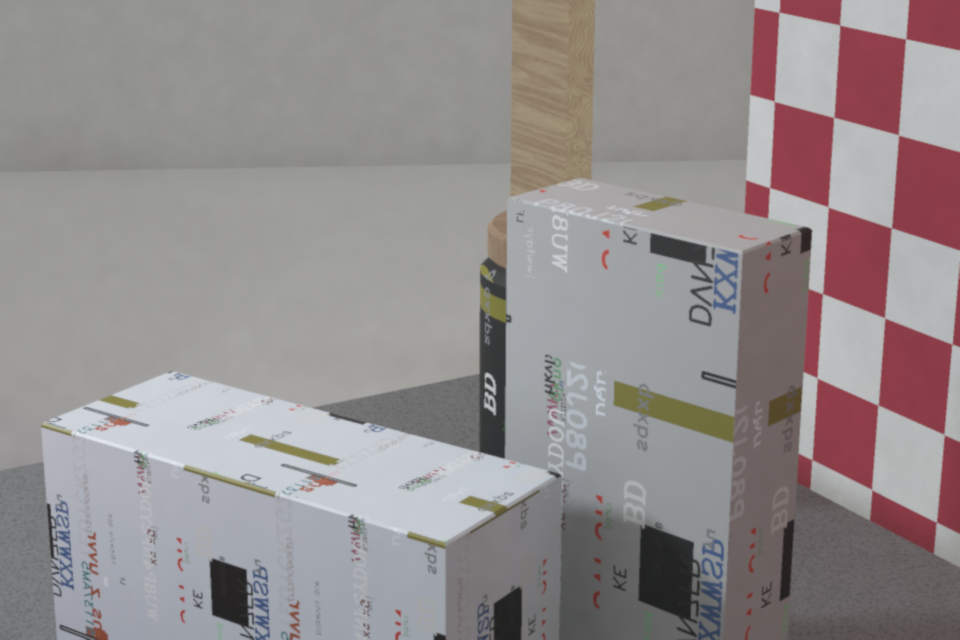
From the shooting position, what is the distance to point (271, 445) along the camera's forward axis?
24.13 inches

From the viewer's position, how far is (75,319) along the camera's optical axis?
3.113 metres

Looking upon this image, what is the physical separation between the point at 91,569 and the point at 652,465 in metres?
0.197

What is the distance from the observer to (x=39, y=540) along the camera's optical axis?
0.754 m

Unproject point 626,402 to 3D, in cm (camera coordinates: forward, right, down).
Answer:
(59.2, 4.7, 2.6)

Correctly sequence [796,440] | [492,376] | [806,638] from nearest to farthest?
[796,440]
[806,638]
[492,376]

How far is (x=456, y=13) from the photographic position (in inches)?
160.11

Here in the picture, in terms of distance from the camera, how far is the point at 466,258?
3.464m

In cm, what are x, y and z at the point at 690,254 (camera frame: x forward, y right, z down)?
(56.1, 6.3, -2.0)

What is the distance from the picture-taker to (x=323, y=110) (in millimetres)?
4109

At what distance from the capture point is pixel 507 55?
161.62 inches

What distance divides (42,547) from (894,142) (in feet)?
1.475

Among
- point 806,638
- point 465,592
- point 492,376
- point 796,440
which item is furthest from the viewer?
point 492,376

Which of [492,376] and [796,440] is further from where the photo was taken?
[492,376]

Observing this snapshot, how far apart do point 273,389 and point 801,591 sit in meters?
2.130

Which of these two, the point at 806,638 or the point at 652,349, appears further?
the point at 806,638

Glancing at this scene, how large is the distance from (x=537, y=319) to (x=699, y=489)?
7.9 cm

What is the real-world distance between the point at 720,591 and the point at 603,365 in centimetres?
8.0

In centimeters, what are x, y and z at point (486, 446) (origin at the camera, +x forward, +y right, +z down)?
(78.8, 0.3, 5.3)

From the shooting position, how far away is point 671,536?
23.31 inches

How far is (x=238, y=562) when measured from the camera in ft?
1.948
